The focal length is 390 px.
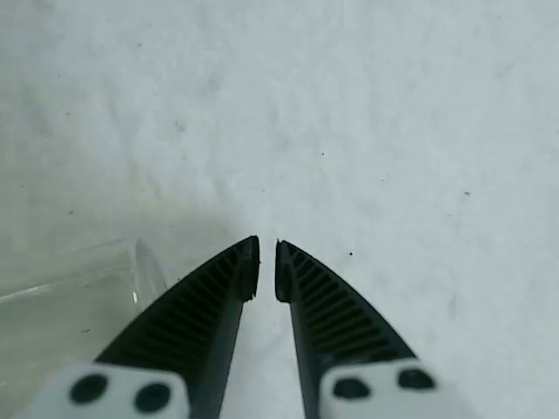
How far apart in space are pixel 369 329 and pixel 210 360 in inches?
1.47

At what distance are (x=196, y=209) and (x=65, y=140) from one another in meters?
0.052

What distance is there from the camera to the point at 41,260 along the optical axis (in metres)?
0.139

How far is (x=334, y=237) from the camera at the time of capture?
0.505ft

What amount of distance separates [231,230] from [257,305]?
30mm

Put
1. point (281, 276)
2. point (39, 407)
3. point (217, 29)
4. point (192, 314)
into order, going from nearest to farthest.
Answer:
1. point (39, 407)
2. point (192, 314)
3. point (281, 276)
4. point (217, 29)

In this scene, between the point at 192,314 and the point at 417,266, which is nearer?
the point at 192,314

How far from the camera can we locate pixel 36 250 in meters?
0.139

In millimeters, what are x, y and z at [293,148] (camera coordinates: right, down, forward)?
(2, -24, 153)

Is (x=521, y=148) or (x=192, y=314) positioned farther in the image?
(x=521, y=148)

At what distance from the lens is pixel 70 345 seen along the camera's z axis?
13.9 cm

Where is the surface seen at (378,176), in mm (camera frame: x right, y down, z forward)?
(36, -13, 157)

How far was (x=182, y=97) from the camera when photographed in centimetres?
14.9

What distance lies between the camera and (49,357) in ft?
0.452

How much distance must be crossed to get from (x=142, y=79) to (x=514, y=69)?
0.496ft

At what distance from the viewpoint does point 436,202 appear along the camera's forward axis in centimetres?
16.0

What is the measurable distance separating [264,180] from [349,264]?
0.153ft

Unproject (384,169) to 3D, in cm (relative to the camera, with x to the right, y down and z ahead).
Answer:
(3.9, -1.6, 15.8)

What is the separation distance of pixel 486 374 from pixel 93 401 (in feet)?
0.488

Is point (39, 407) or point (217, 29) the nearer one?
point (39, 407)

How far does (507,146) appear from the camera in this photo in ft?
0.542

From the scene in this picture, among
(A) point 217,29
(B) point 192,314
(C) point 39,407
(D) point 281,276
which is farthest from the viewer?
(A) point 217,29

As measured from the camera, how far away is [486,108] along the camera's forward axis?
0.165 metres
